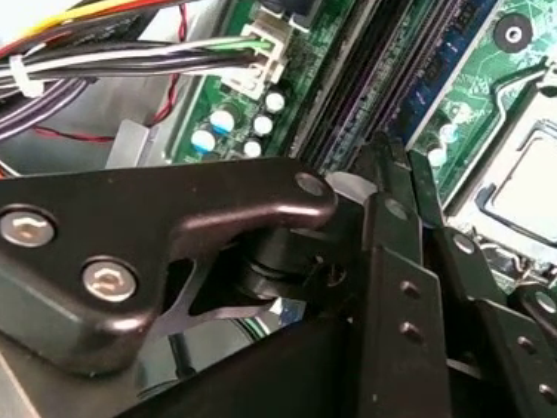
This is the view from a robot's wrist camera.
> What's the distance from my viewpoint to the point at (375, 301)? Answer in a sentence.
It's 8.7 centimetres away.
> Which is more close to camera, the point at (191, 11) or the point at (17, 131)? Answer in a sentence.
The point at (17, 131) is in front.
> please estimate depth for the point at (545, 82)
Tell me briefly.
Around 17.7 centimetres.
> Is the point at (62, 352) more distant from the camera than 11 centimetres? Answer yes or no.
No.
